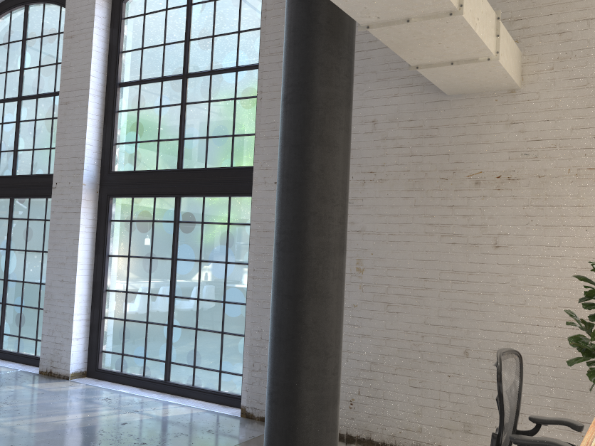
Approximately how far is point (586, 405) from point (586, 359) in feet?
8.14

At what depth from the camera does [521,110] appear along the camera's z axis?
16.5ft

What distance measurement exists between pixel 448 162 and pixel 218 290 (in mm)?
2885

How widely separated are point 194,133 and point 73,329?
9.03 feet

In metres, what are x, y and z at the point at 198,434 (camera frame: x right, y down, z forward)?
(-0.87, 1.84, 5.50)

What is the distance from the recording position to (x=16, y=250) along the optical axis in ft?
28.1

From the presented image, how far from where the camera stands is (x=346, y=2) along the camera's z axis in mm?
3489

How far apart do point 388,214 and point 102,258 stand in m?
3.83

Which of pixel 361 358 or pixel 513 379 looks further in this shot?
pixel 361 358

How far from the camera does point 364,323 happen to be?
18.4ft

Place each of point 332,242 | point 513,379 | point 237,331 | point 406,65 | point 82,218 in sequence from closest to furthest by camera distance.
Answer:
point 513,379
point 332,242
point 406,65
point 237,331
point 82,218

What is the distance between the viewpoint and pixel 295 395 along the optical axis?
4.28m

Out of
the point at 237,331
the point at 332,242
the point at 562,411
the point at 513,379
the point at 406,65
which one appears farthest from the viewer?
the point at 237,331

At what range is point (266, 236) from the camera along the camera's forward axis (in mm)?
6171

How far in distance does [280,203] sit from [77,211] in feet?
13.1

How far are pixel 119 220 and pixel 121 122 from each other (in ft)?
4.00

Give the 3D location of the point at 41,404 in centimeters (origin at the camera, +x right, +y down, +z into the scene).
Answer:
(-254, 180, 623)

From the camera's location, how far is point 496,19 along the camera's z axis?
431 cm

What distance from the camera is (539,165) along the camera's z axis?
16.2 ft

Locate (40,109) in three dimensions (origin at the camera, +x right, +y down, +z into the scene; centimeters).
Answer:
(-351, -155, 854)

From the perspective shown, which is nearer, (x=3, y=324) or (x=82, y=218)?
(x=82, y=218)

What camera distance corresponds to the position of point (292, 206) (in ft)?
14.4
